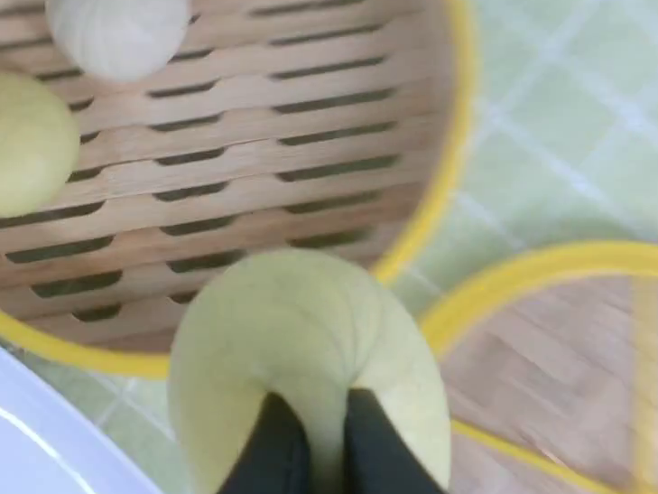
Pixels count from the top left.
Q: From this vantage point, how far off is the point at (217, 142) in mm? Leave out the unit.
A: 320
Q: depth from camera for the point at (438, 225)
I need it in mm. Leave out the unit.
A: 365
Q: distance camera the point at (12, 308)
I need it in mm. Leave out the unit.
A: 309
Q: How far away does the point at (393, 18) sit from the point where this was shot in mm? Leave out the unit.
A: 323
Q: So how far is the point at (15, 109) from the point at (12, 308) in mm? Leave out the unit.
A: 76
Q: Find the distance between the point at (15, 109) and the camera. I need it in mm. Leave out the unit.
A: 291
